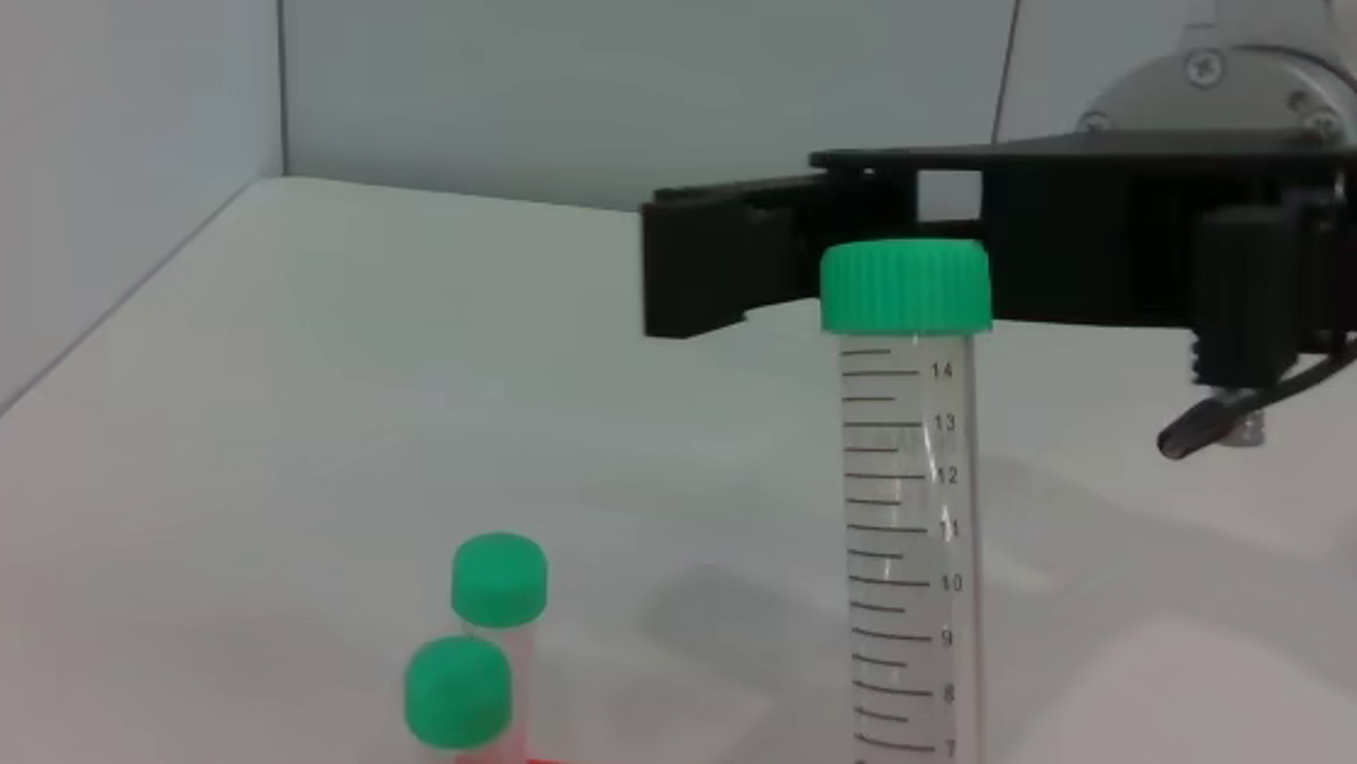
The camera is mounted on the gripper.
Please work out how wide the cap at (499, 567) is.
20 mm
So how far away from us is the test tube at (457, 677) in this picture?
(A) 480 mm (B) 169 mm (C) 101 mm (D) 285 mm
D
